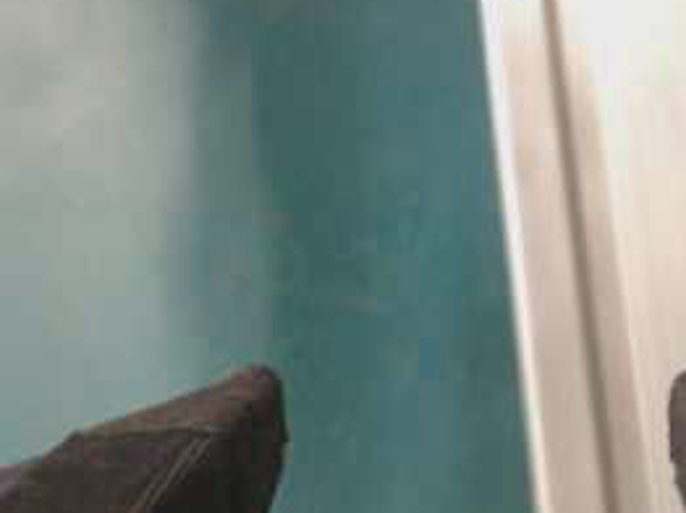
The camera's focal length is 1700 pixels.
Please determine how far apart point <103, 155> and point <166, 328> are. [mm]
about 40 millimetres

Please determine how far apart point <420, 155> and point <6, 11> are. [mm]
about 93 millimetres

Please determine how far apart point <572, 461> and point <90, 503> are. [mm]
about 183 millimetres

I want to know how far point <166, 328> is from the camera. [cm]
about 32.7 centimetres

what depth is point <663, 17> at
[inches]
about 12.5 inches

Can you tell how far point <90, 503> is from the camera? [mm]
about 111 millimetres

